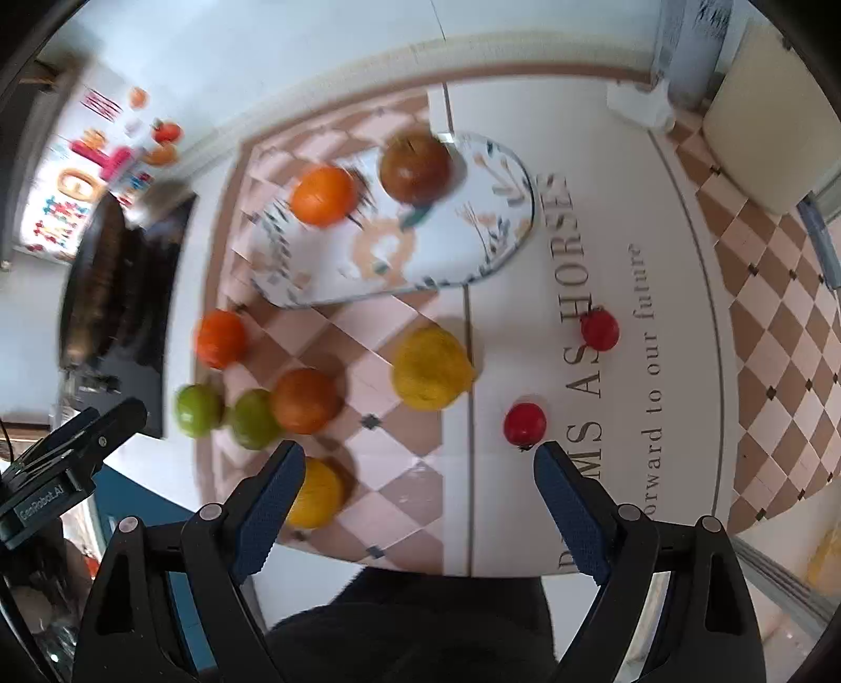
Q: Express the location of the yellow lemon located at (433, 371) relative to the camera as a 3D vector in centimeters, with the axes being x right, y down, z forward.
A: [1.0, 0.9, 20.6]
